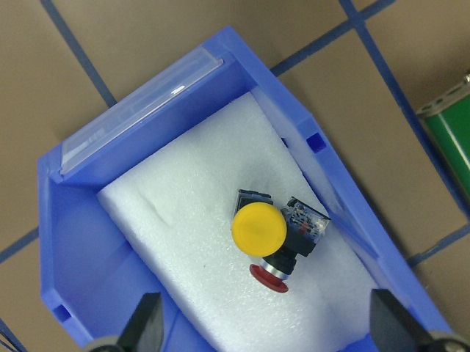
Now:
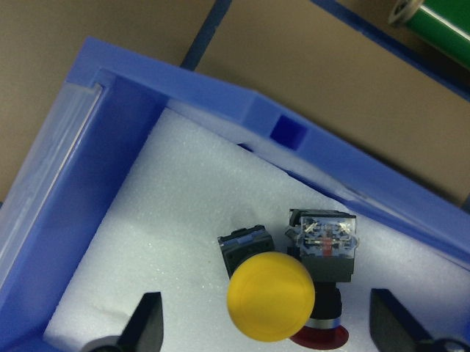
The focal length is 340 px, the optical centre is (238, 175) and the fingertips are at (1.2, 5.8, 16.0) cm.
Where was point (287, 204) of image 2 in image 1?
[291, 192]
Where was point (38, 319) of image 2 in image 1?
[101, 179]
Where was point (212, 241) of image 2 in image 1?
[232, 190]
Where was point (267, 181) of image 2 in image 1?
[287, 171]
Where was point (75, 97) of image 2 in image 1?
[203, 59]
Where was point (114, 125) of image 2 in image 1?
[217, 88]
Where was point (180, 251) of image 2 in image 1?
[210, 185]
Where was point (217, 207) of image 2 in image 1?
[247, 170]
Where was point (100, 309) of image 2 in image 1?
[142, 194]
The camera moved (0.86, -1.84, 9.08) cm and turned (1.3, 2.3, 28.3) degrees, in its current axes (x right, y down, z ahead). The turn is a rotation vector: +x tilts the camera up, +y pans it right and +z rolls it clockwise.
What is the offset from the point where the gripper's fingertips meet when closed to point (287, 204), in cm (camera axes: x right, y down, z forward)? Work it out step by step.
In image 1: (291, 192)
Lens distortion: small
Corrected for the turn = (291, 192) rotated by (-1.3, -2.3, -28.3) degrees = (281, 176)
Parallax in y = 176 − 204 = -28 px
Pixels from centre = 176 − 175 = 1 px
Depth = (focal length × move down − pixels from centre × move ahead) / parallax = (340 × (-1.84) − 1 × 9.08) / (-28) = (-625.6 − 9.08) / (-28) = -634.68 / (-28) = 22.7 cm
Right of the camera = (x − centre x) × depth / focal length = (287 − 238) × 22.7 / 340 = 3.3 cm
Down from the camera = (y − centre y) × depth / focal length = (204 − 175) × 22.7 / 340 = 1.9 cm
From the fingertips = (right, down, depth) − fingertips = (3.3, 1.9, 22.7) − (1.2, 5.8, 16.0) = (2.1, -3.9, 6.7) cm
Between the fingers? no
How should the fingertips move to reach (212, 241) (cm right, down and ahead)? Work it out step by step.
In image 1: (232, 190)
Lens distortion: small
Corrected for the turn = (232, 190) rotated by (-1.3, -2.3, -28.3) degrees = (229, 202)
Parallax in y = 202 − 241 = -39 px
Pixels from centre = 202 − 175 = 27 px
Depth = (focal length × move down − pixels from centre × move ahead) / parallax = (340 × (-1.84) − 27 × 9.08) / (-39) = (-625.6 − 245.16) / (-39) = -870.76 / (-39) = 22.3 cm
Right of the camera = (x − centre x) × depth / focal length = (212 − 238) × 22.3 / 340 = -1.7 cm
Down from the camera = (y − centre y) × depth / focal length = (241 − 175) × 22.3 / 340 = 4.3 cm
From the fingertips = (right, down, depth) − fingertips = (-1.7, 4.3, 22.3) − (1.2, 5.8, 16.0) = (-2.9, -1.5, 6.3) cm
Between the fingers? no
